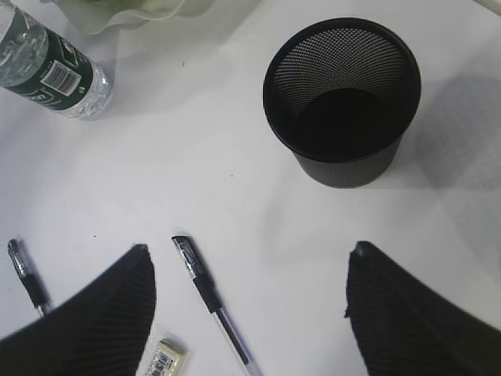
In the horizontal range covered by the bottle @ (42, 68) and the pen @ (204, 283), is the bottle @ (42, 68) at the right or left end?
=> Left
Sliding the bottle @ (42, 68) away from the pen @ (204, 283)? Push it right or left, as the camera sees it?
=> Left
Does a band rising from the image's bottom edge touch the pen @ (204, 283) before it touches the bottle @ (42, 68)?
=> Yes
